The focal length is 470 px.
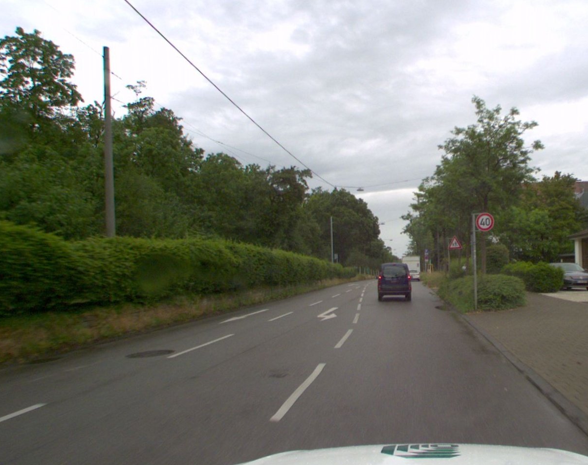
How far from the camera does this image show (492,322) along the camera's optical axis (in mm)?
11328

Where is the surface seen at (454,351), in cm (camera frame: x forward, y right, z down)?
(797, 286, 210)

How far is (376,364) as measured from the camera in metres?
7.32

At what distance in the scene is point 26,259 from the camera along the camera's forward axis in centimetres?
1104

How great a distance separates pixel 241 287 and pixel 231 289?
1.35 metres

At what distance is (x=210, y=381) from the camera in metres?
7.02

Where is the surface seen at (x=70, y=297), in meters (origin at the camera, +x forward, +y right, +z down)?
(12.69, -4.98, 1.56)

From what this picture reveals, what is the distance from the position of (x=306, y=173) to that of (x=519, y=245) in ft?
109

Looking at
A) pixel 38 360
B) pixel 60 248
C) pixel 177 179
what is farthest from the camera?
pixel 177 179

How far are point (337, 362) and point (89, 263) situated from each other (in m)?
7.60

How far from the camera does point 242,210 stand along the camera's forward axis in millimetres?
52502

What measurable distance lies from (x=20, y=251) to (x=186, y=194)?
3188 centimetres

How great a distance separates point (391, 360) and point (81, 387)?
14.4ft

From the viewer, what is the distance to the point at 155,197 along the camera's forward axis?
120 feet

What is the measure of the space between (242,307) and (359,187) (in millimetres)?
13103

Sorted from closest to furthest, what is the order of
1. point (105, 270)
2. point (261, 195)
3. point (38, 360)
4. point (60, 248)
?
point (38, 360)
point (60, 248)
point (105, 270)
point (261, 195)

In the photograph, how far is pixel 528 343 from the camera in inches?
309

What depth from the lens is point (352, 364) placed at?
7.43m

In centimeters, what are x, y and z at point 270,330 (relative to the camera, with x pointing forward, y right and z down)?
(1269, -50, 250)

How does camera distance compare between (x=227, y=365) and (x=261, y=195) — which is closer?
(x=227, y=365)

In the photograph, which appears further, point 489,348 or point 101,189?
point 101,189

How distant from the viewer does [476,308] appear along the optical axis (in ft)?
48.0

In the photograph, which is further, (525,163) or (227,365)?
(525,163)
